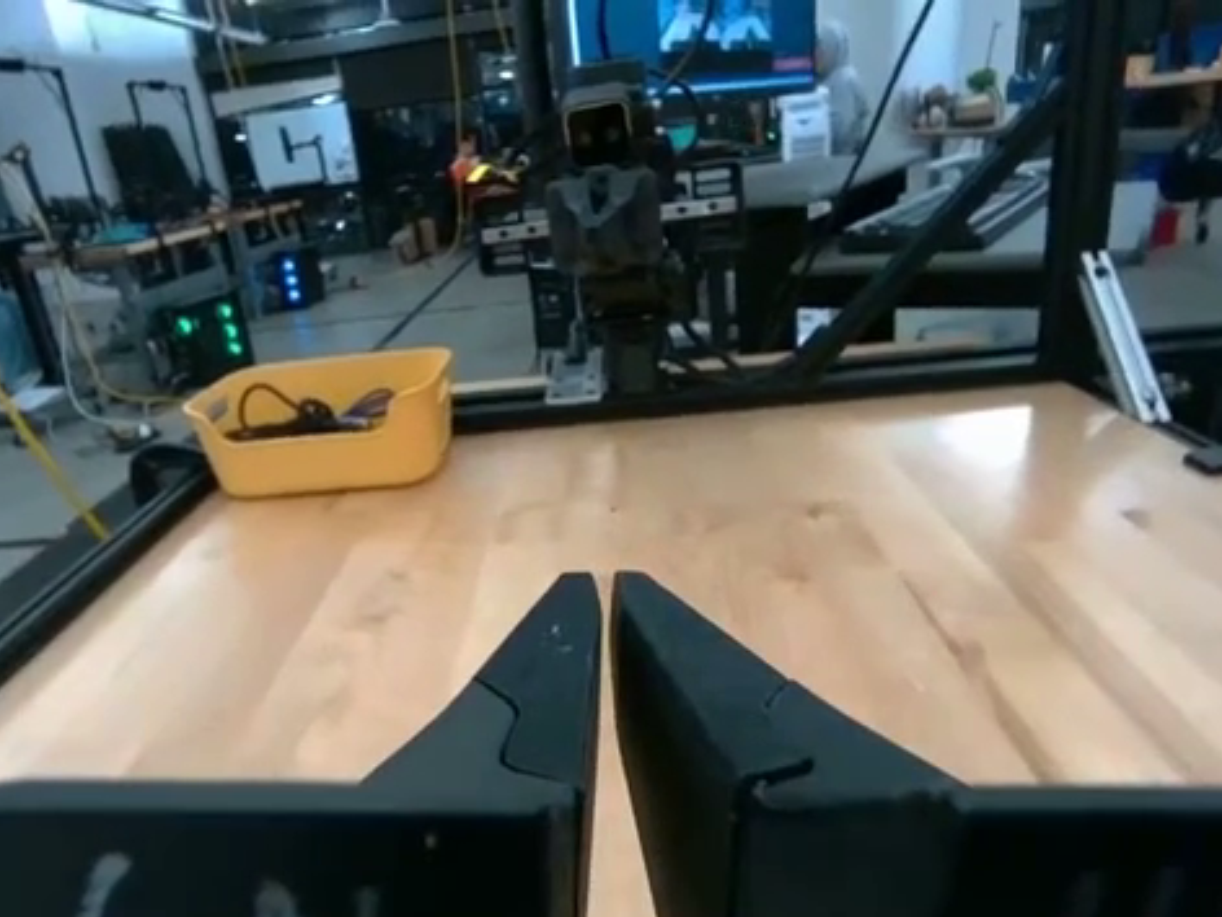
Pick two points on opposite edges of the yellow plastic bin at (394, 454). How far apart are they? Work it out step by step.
Physical size: about 19.5 cm
Opposite edges: (197, 436), (447, 413)
Size in pixels = sqrt((447 - 197)^2 + (436 - 413)^2) = 251 px
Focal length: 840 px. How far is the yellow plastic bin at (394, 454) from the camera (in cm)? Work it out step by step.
Depth = focal length * physical size / size in pixels = 840 * 19.5 / 251 = 65.3 cm
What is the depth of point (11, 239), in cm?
389.3
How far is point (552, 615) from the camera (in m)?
0.09
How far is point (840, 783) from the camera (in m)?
0.06
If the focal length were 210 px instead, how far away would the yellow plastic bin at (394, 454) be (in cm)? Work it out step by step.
Depth = focal length * physical size / size in pixels = 210 * 19.5 / 251 = 16.3 cm
